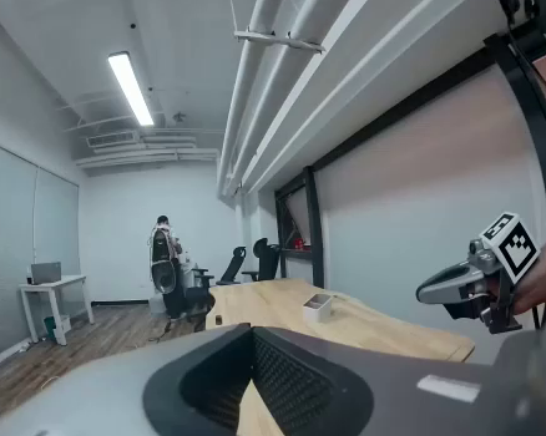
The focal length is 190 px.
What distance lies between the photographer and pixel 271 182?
95.48 inches

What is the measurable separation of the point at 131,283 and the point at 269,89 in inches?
148.75

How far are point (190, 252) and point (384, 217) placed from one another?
3.239 m

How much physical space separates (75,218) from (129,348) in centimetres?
274.6

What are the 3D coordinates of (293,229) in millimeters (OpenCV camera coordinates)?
(301, 170, 2737)

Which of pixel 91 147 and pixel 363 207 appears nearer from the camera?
pixel 363 207

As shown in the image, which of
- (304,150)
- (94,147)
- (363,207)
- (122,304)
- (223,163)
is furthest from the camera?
(122,304)

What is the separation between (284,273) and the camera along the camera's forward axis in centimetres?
278.0

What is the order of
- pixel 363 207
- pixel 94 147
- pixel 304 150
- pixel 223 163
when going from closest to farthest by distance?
pixel 363 207 → pixel 304 150 → pixel 223 163 → pixel 94 147

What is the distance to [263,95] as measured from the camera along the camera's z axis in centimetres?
117.2

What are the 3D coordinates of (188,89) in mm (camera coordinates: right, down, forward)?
(-1190, -1959, 2357)

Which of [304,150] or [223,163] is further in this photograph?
[223,163]

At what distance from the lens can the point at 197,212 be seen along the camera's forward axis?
11.565 feet

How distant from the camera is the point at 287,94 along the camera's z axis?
1.146 metres

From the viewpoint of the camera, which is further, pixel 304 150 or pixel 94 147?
pixel 94 147

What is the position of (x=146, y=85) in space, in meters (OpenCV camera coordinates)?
(-1.732, -1.963, 2.048)

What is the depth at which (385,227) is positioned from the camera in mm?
1181

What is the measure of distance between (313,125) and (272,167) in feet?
3.096

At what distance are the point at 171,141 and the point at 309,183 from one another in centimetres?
278.7

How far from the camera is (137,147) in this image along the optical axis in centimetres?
282.6

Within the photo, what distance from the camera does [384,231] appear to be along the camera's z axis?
3.900 feet

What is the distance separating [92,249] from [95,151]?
6.174 ft

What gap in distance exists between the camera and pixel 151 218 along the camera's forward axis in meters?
3.179
